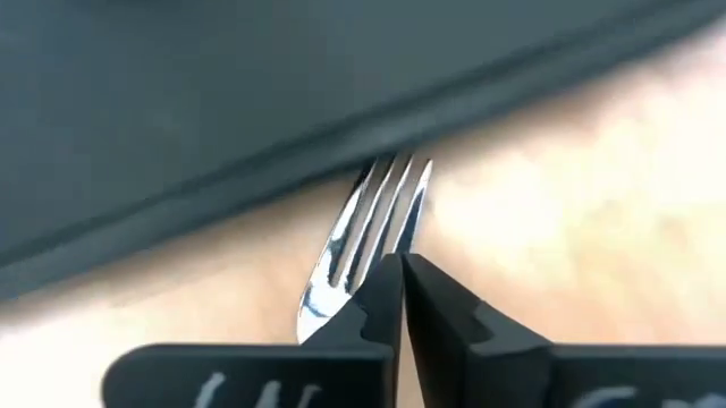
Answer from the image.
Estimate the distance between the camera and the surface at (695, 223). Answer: Approximately 96 millimetres.
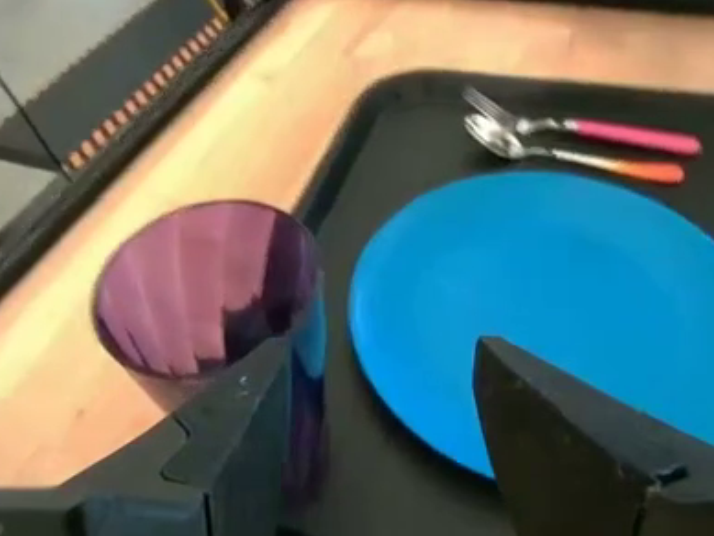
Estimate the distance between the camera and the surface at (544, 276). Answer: Approximately 416 millimetres.
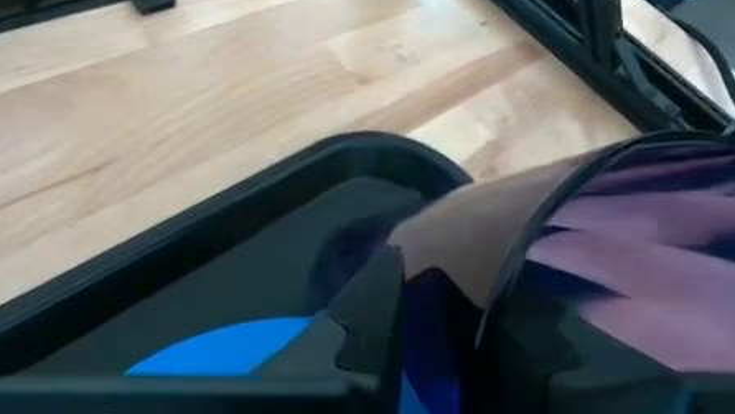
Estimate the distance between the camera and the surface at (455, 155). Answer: Approximately 349 millimetres.
